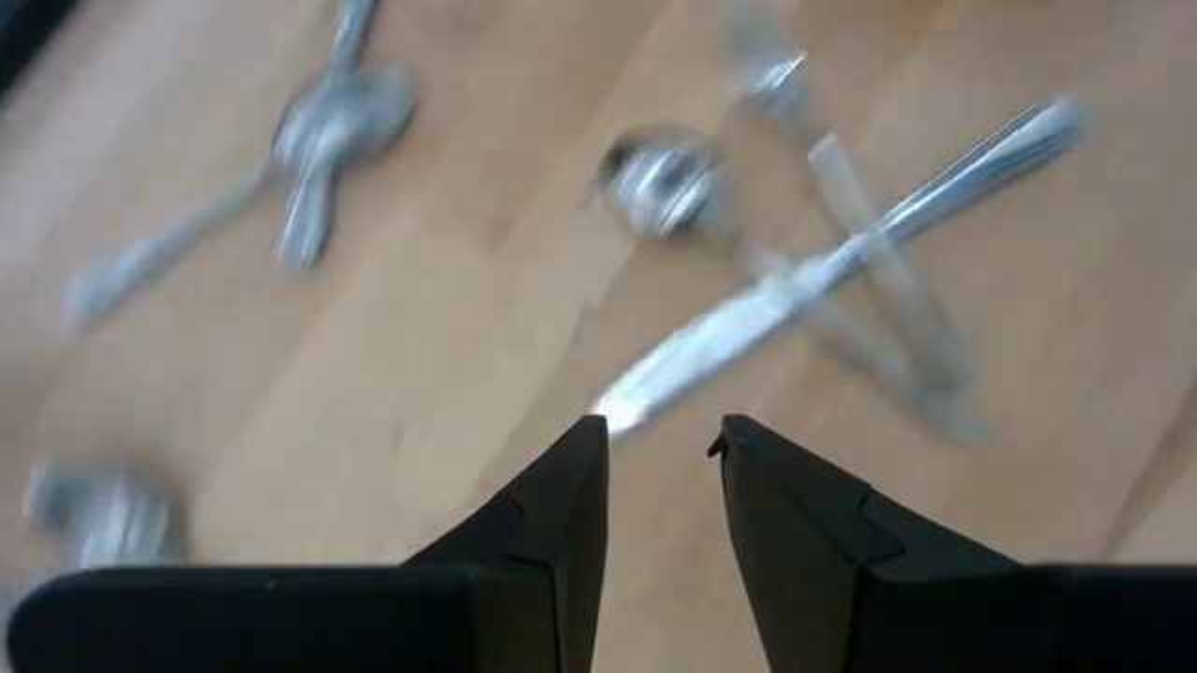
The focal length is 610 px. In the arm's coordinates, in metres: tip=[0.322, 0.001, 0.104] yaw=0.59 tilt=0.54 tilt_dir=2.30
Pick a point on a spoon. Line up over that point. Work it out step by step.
Spoon: at (657, 184)
Spot straight below the gripper: (659, 451)
Error right in the picture ≈ 0.001 m
Error up in the picture ≈ 0.103 m
Picture right, in the arm's axes = (cos(yaw), sin(yaw)) = (cos(0.59), sin(0.59)) = (0.831, 0.556)
Picture up, in the arm's axes = (-sin(yaw), cos(yaw)) = (-0.556, 0.831)
Move = error right × picture right + error up × picture up = 0.001 × (0.831, 0.556) + 0.103 × (-0.556, 0.831) = (-0.056, 0.086) m
Goal = tip + move = (0.322, 0.001) + (-0.056, 0.086) = (0.266, 0.087) m
Distance to move = √((-0.056)² + 0.086²) = 0.103 m
Lined up already (within 0.02 m)? 0.103 ≥ 0.02, so no
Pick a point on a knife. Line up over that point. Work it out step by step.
Knife: at (823, 281)
Spot straight below the gripper: (659, 451)
Error right in the picture ≈ 0.061 m
Error up in the picture ≈ 0.063 m
Picture right, in the arm's axes = (cos(yaw), sin(yaw)) = (cos(0.59), sin(0.59)) = (0.831, 0.556)
Picture up, in the arm's axes = (-sin(yaw), cos(yaw)) = (-0.556, 0.831)
Move = error right × picture right + error up × picture up = 0.061 × (0.831, 0.556) + 0.063 × (-0.556, 0.831) = (0.016, 0.086) m
Goal = tip + move = (0.322, 0.001) + (0.016, 0.086) = (0.338, 0.087) m
Distance to move = √(0.016² + 0.086²) = 0.087 m
Lined up already (within 0.02 m)? 0.087 ≥ 0.02, so no
